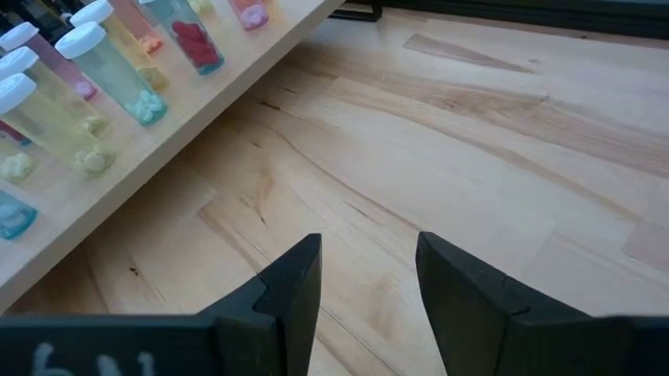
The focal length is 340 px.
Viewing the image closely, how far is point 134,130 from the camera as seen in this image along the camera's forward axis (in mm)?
235

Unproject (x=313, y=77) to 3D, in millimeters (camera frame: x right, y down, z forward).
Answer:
(-23, -93, 287)

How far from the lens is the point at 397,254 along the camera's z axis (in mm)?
168

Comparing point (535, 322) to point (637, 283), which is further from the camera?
point (637, 283)

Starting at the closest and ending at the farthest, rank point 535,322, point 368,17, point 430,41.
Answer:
point 535,322
point 430,41
point 368,17

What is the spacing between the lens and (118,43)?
237 millimetres

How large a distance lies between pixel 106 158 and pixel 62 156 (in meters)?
0.02

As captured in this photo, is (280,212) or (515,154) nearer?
(515,154)

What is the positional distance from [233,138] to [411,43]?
0.16 m

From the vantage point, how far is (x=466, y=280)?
0.07 meters

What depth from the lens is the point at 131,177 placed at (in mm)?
210

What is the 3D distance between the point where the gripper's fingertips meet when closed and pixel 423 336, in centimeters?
6.1

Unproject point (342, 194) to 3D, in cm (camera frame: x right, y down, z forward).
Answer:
(0.1, 0.4, 20.2)

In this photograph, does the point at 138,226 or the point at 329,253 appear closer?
the point at 329,253

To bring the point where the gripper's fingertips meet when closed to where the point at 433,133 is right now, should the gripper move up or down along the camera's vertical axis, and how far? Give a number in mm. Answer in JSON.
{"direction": "up", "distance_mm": 52}

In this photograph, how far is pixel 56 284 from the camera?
23.3 centimetres

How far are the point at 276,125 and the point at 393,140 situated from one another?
3.83 inches

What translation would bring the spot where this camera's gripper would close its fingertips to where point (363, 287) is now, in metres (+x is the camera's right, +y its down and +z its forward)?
(0.001, 0.030, 0.055)

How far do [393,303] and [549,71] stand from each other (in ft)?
0.57

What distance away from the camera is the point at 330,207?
0.652 ft

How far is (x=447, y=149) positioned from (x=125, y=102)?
0.21 meters

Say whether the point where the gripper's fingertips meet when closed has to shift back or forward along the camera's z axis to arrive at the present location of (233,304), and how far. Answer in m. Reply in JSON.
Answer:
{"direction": "back", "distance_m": 0.048}

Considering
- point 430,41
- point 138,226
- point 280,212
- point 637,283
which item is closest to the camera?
point 637,283

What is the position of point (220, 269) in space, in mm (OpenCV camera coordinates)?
(-70, 48, 197)

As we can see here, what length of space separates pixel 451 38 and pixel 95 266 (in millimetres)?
308

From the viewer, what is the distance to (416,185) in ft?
0.62

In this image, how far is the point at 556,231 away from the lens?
152 mm
